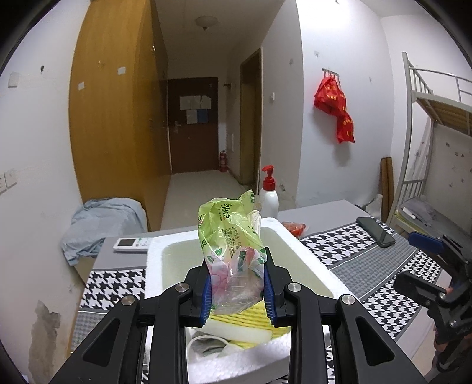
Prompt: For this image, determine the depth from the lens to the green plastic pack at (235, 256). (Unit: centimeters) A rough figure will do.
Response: 10 cm

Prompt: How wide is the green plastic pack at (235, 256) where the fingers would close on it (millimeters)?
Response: 35 mm

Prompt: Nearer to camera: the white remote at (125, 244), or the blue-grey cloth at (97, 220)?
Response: the white remote

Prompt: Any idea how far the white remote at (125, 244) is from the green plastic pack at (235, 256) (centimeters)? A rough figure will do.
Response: 44 cm

